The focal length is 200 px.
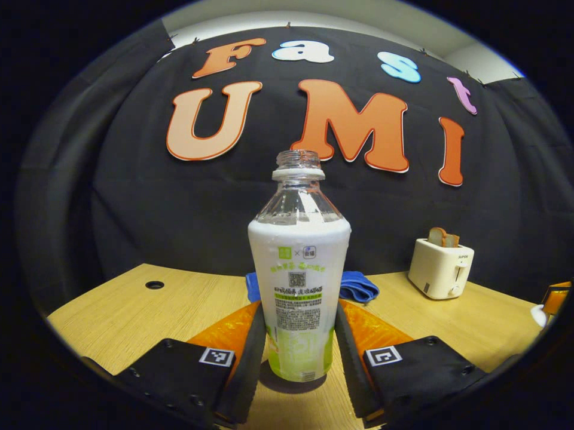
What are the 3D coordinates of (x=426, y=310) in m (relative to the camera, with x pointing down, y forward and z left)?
(0.243, 0.288, -0.307)

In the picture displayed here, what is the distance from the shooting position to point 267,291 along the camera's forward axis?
97 millimetres

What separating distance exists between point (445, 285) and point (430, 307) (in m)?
0.073

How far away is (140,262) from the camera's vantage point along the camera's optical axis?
48.0cm

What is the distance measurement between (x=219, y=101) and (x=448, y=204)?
0.821 metres

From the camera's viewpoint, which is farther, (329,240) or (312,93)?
(312,93)

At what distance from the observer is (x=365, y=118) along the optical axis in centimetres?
43.3

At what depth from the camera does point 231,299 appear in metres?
0.377

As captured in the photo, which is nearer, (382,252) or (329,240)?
(329,240)

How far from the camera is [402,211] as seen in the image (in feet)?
1.604

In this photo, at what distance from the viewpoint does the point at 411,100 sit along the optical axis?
1.421 feet

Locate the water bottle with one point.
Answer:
[299,269]

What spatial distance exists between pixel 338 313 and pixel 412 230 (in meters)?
0.528

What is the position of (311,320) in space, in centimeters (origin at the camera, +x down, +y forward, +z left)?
(6.8, 9.2, -1.3)

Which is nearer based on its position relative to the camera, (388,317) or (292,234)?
(292,234)

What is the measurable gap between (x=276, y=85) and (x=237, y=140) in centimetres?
23.1

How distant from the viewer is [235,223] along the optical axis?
47.1 centimetres

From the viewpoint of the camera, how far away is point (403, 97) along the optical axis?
17.02 inches
